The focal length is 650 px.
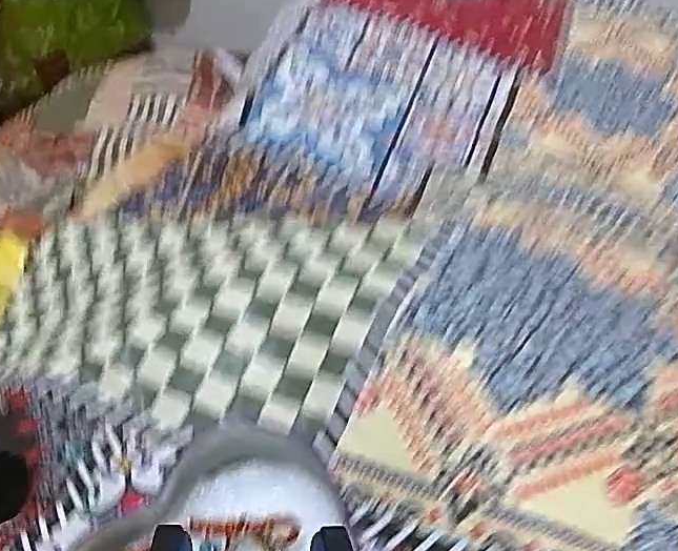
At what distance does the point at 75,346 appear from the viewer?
28.8cm

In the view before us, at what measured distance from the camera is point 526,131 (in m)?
0.545

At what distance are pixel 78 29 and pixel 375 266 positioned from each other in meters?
1.478

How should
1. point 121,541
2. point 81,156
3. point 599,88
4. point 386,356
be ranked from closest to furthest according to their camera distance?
point 121,541
point 386,356
point 599,88
point 81,156

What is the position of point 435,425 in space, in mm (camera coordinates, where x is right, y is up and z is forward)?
(37, -55, 237)

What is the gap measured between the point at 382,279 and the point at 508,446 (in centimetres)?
9.7

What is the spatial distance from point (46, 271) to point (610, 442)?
334 mm

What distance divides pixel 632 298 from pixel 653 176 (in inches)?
10.02

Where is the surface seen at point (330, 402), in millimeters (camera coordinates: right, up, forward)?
(-3, -50, 257)

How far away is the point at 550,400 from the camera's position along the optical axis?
235 millimetres

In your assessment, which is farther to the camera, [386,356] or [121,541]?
[386,356]

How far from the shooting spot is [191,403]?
0.266 m

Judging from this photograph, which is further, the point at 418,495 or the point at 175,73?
the point at 175,73

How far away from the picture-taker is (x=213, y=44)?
5.661ft

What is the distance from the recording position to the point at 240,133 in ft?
1.748

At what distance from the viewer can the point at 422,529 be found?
21.7 cm

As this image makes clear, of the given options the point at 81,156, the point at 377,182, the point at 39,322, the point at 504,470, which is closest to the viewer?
the point at 504,470

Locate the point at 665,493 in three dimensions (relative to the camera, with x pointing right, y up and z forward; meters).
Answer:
(0.122, -0.072, 0.206)

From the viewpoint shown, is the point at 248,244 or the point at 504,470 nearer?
the point at 504,470

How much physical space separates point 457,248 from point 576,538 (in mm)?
152

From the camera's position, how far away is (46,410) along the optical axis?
0.267 meters

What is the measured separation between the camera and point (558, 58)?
602mm

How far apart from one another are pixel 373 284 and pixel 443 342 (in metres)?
0.044
